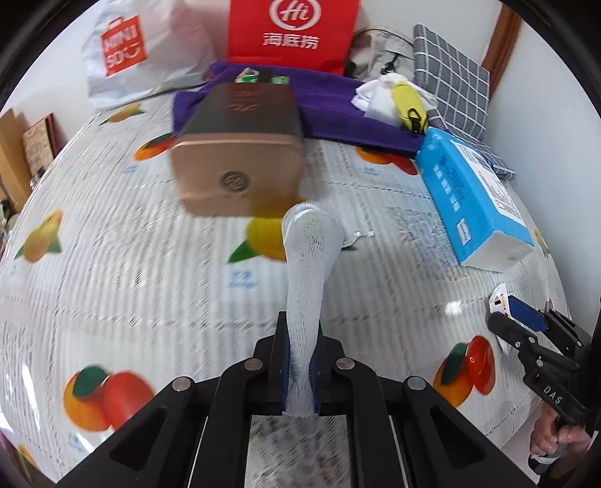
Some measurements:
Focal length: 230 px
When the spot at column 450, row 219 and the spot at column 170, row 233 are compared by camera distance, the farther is the spot at column 450, row 219.
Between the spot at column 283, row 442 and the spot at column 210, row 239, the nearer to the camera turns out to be the spot at column 283, row 442.
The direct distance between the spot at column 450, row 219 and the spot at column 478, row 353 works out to 12.6 centimetres.
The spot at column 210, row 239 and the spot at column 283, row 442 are 13.2 centimetres apart.
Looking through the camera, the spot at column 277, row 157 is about 12.1 centimetres away.
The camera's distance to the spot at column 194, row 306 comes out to 12.2 centimetres.
